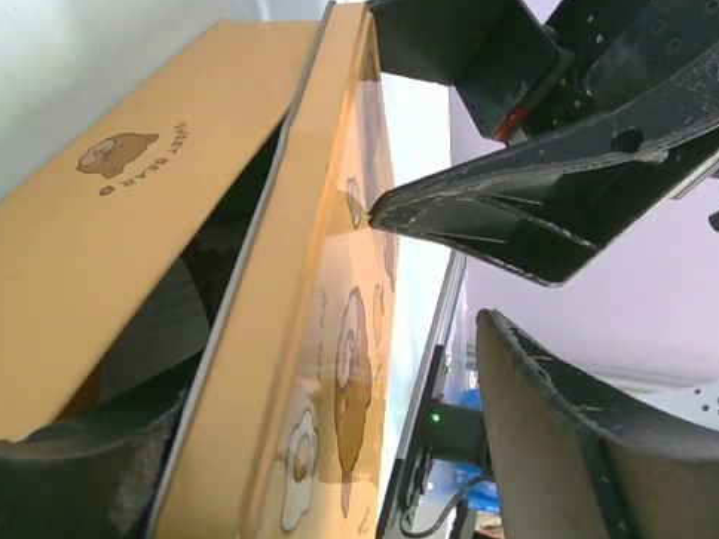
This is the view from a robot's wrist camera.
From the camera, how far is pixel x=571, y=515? About 7.3cm
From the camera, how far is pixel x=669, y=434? About 6.8cm
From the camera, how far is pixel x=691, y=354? About 88.3cm
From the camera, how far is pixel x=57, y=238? About 10.9cm
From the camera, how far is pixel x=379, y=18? About 22.8cm
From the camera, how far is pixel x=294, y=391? About 9.6cm
